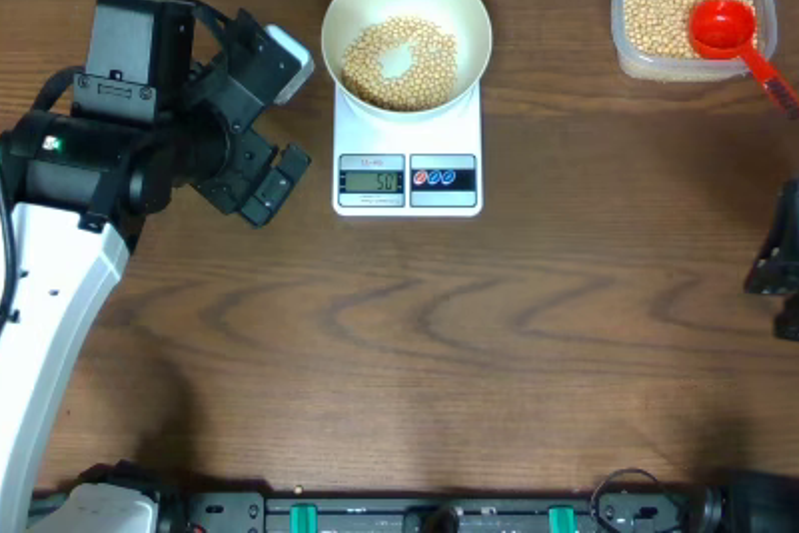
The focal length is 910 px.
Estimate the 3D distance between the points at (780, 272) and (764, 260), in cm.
5.1
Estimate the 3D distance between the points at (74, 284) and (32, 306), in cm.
2.2
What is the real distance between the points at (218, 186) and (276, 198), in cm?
4.2
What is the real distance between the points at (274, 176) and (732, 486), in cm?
41.9
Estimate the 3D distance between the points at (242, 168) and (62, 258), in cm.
20.6
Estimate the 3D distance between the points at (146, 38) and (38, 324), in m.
0.174
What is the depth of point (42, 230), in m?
0.462
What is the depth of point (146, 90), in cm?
52.8
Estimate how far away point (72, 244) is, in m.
0.458
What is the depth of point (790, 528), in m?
0.673
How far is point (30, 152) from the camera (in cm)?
48.1
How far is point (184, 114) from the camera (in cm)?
60.5
